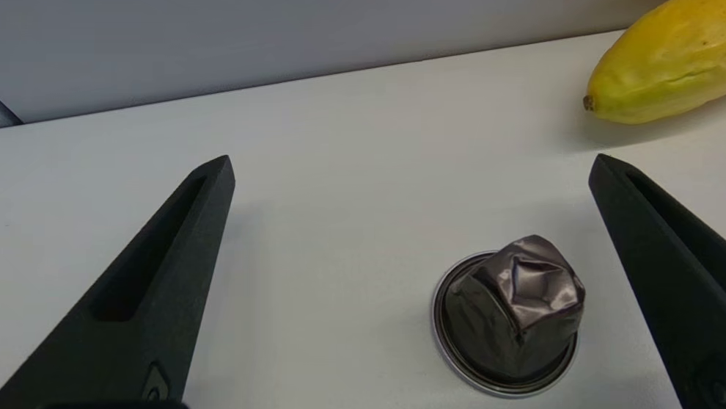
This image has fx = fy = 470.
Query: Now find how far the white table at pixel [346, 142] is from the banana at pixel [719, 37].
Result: 11.4cm
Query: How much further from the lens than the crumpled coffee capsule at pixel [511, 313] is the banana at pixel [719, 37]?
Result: 3.0cm
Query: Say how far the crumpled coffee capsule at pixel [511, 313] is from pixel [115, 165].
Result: 13.8cm
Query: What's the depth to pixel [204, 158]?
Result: 16.3cm
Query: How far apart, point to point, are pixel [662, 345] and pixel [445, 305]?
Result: 4.9cm
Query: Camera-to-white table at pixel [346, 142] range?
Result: 16.3cm
